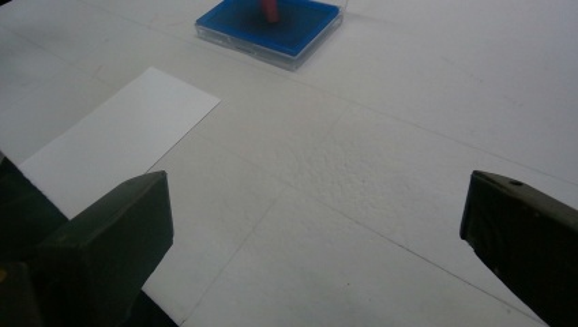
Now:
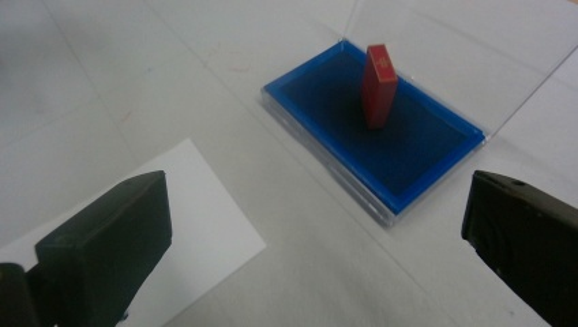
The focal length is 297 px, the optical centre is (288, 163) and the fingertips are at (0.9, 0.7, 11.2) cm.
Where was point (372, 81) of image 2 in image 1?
out of view
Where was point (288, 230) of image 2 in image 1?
[233, 89]
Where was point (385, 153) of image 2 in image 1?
[281, 31]
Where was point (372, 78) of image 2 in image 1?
out of view
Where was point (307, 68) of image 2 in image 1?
[223, 5]
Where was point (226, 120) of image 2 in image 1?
[176, 51]
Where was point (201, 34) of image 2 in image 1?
[140, 12]
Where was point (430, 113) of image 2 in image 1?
[304, 7]
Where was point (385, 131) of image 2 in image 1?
[279, 22]
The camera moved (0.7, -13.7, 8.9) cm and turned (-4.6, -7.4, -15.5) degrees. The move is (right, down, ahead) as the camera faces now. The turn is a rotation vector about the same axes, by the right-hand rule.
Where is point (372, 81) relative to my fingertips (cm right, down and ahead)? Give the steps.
Same point in image 1: out of view, so can't triangulate
Depth by eye ≈ 17.5 cm
Right of the camera = (x - centre x) · depth / focal length = (372 - 288) · 17.5 / 297 = 4.9 cm
Down from the camera = (y - centre y) · depth / focal length = (81 - 163) · 17.5 / 297 = -4.8 cm
Offset = (right, down, depth) - fingertips = (4.9, -4.8, 17.5) - (0.9, 0.7, 11.2) = (4.0, -5.5, 6.3) cm
Between the fingers? no
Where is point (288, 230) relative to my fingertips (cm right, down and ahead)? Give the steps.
Same point in image 1: (233, 89)
Lens distortion: small
With the camera's turn undone = (233, 89) rotated by (4.6, 7.4, 15.5) degrees = (296, 57)
Parallax in y = 57 - 230 = -173 px
Pixels from centre = 57 - 163 = -106 px
Depth = (focal length · move down - pixels from centre · move ahead) / parallax = (297 · (-13.7) - (-106) · 8.9) / (-173) = (-4068.9 - (-943.4)) / (-173) = -3125.5 / (-173) = 18.1 cm
Right of the camera = (x - centre x) · depth / focal length = (288 - 288) · 18.1 / 297 = 0.0 cm
Down from the camera = (y - centre y) · depth / focal length = (230 - 163) · 18.1 / 297 = 4.1 cm
Offset = (right, down, depth) - fingertips = (0.0, 4.1, 18.1) - (0.9, 0.7, 11.2) = (-0.9, 3.4, 6.9) cm
Between the fingers? no
